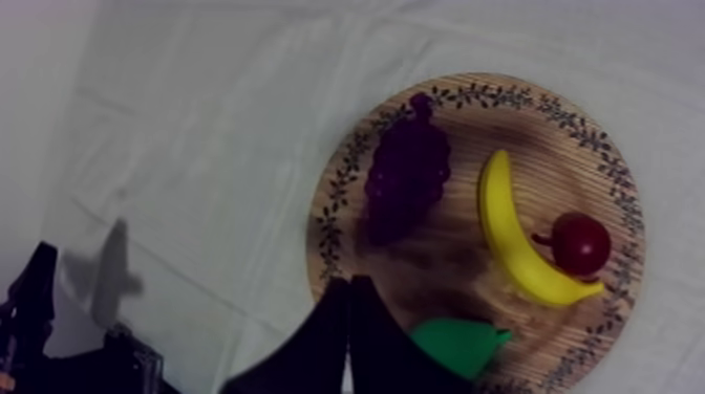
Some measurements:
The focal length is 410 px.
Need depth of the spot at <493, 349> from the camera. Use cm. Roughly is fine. 31 cm
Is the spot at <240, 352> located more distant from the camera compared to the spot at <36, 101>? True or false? false
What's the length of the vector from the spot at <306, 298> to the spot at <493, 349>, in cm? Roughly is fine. 18 cm
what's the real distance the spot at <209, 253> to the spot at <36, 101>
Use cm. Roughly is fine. 56 cm
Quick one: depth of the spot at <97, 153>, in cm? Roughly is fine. 51 cm
